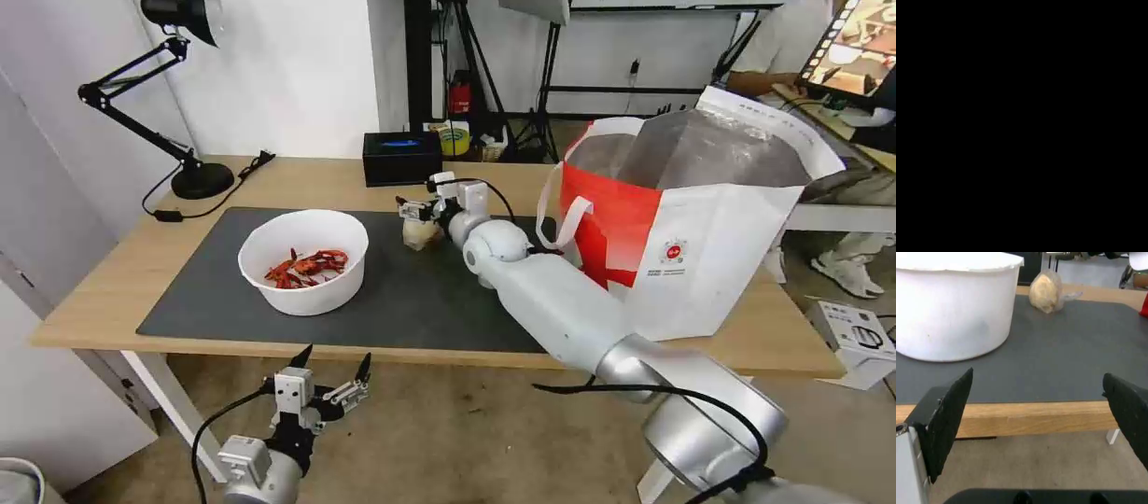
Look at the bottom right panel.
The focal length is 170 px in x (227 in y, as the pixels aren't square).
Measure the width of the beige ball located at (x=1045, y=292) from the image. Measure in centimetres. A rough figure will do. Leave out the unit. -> 9
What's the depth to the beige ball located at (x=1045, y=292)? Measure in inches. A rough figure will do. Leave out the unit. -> 16
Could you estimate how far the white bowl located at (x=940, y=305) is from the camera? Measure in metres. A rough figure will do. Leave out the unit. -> 0.18
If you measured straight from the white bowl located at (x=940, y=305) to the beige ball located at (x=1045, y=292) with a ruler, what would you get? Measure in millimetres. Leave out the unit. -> 285
